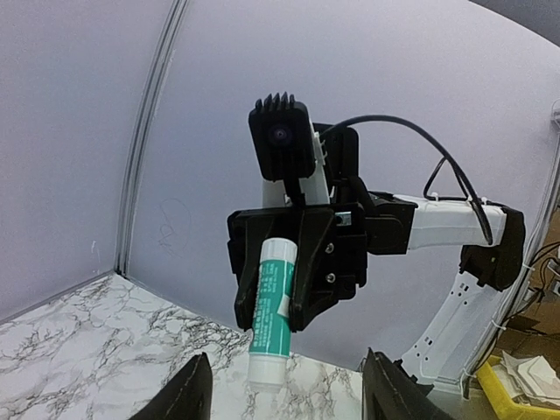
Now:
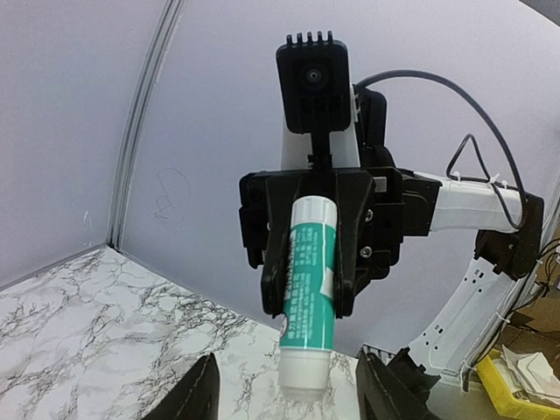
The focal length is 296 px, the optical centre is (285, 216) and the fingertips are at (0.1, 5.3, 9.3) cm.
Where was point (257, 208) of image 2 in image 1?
[242, 242]
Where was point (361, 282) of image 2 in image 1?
[324, 303]
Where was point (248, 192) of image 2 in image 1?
[234, 229]
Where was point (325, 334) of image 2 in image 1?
[283, 344]
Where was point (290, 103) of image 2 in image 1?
[262, 157]
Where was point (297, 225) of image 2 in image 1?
[263, 261]
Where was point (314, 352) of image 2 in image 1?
[273, 356]
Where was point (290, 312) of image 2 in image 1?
[256, 327]
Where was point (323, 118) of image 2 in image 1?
[290, 168]
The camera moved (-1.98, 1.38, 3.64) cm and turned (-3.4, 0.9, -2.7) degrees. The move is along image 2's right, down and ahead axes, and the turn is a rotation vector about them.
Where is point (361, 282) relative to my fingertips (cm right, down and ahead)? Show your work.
In image 1: (324, 303)
Lens distortion: small
With the camera's turn undone = (324, 303) rotated by (3.4, -0.9, 2.7) degrees = (315, 286)
Parallax in x = 315 - 361 = -46 px
Pixels from centre = 315 - 285 = 30 px
Depth = (focal length * move right - pixels from centre * move ahead) / parallax = (296 * (-1.98) - 30 * 3.64) / (-46) = (-586.08 - 109.2) / (-46) = -695.28 / (-46) = 15.1 cm
Right of the camera ≈ 4.0 cm
Down from the camera ≈ 3.5 cm
Offset = (right, down, depth) - fingertips = (4.0, 3.5, 15.1) - (0.1, 5.3, 9.3) = (3.9, -1.8, 5.8) cm
Would the fingertips close on that exact spot? no
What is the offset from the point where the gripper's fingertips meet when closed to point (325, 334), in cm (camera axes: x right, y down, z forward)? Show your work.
In image 1: (283, 344)
Lens distortion: small
With the camera's turn undone = (283, 344) rotated by (3.4, -0.9, 2.7) degrees = (273, 323)
Parallax in x = 273 - 325 = -52 px
Pixels from centre = 273 - 285 = -12 px
Depth = (focal length * move right - pixels from centre * move ahead) / parallax = (296 * (-1.98) - (-12) * 3.64) / (-52) = (-586.08 - (-43.68)) / (-52) = -542.4 / (-52) = 10.4 cm
Right of the camera ≈ 1.5 cm
Down from the camera ≈ 4.4 cm
Offset = (right, down, depth) - fingertips = (1.5, 4.4, 10.4) - (0.1, 5.3, 9.3) = (1.4, -0.9, 1.1) cm
Would the fingertips close on that exact spot? maybe
